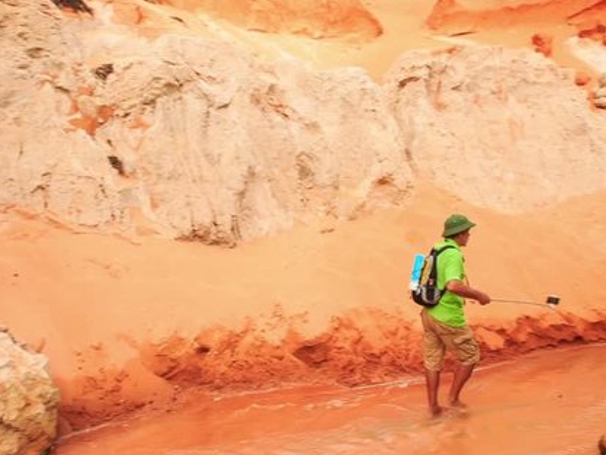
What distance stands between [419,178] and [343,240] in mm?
1650

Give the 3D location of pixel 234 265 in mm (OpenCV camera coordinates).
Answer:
(-653, 363, 6294)

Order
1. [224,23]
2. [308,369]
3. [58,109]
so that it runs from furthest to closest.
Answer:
[224,23], [58,109], [308,369]

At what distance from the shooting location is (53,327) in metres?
5.11

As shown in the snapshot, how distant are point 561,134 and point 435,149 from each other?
70.0 inches

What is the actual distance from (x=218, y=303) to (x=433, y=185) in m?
3.32

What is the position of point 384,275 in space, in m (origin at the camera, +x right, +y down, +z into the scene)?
(0.81, 0.48, 6.47)

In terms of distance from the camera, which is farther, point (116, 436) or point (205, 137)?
point (205, 137)

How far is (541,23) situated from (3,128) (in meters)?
9.86

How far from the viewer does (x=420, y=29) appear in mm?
12855

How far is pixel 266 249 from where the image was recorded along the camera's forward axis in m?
6.61

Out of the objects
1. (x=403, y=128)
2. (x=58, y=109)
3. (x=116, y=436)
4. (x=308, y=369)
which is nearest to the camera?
(x=116, y=436)

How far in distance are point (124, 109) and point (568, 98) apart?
5.93 meters

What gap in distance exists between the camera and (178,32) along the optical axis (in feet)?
28.3

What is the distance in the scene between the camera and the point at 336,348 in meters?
5.73

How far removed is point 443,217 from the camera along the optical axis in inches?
291

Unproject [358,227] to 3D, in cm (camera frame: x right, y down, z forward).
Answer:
(60, 0, 710)

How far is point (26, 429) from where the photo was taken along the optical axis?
13.5ft

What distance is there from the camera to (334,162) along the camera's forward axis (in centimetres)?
772

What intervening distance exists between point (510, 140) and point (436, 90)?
122cm

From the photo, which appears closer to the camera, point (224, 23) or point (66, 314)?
point (66, 314)

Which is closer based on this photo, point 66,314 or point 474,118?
point 66,314

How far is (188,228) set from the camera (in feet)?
21.2
